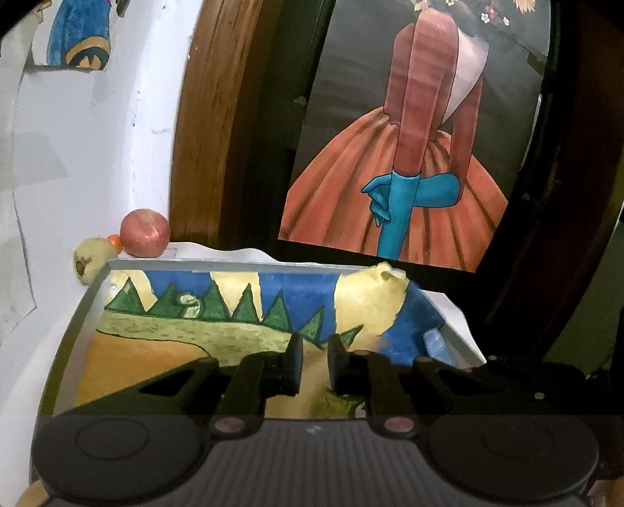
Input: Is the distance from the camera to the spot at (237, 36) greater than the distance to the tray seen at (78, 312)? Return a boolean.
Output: true
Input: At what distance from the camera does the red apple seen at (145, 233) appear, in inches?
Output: 11.9 in from the camera.
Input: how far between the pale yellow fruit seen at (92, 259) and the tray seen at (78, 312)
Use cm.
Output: My estimate is 7.8 cm.
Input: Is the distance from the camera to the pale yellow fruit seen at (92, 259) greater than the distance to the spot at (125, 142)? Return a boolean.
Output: false
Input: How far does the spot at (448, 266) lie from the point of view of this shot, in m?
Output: 0.763 m.
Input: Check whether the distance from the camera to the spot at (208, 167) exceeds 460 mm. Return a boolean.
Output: false
